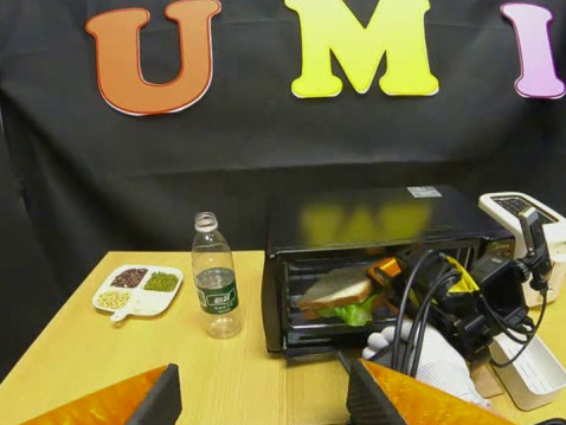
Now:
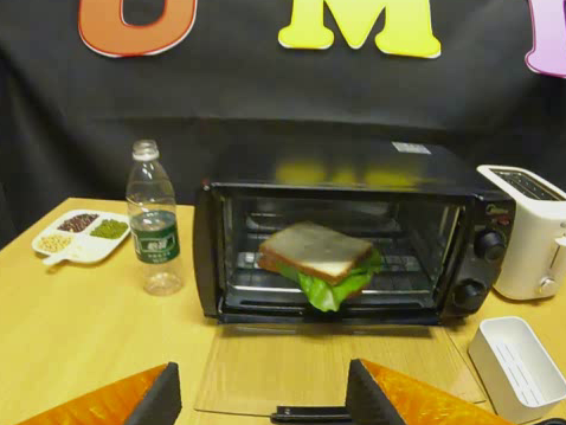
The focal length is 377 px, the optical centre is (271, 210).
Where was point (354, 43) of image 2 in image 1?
[361, 88]
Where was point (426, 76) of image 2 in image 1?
[427, 112]
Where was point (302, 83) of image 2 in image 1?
[316, 130]
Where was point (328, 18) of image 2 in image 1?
[335, 66]
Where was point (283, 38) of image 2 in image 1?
[296, 89]
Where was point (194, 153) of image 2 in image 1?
[223, 201]
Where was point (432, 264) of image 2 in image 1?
hidden
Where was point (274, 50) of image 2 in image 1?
[288, 100]
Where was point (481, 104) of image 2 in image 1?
[478, 133]
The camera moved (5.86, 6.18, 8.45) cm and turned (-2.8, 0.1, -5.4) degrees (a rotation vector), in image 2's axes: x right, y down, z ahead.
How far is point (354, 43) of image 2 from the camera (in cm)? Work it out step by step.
Match in image 1: (361, 88)
Lens distortion: too large to triangulate
Depth ≈ 71.0 cm
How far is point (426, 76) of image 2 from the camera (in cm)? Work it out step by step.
Match in image 1: (427, 112)
Lens distortion: too large to triangulate
Depth ≈ 71.9 cm
